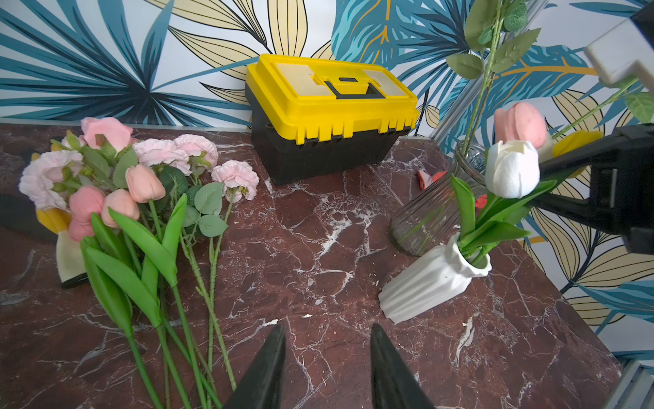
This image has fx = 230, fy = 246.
The gap from the gripper tips to the stem near x=130, y=338 is around 285 mm.
Seen from the wrist camera, the white vase near x=439, y=276 is offset from the fingertips by 140 mm right.
Projected onto the approach axis, the distance from the fingertips to the white vase near x=439, y=276 comes to 153 mm.
